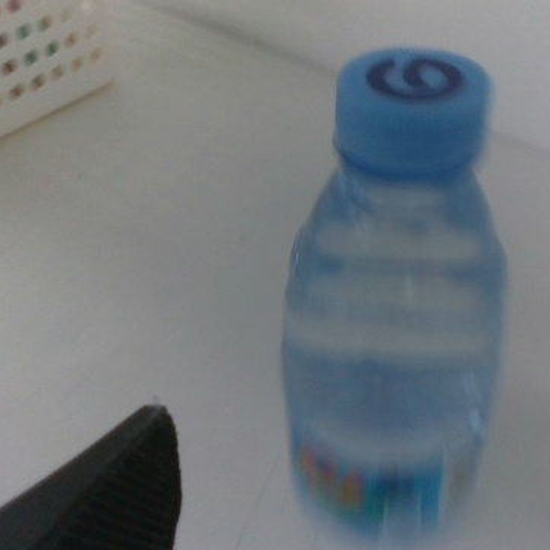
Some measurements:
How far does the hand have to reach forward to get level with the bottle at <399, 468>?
7 cm
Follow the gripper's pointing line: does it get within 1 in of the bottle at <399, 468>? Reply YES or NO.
NO
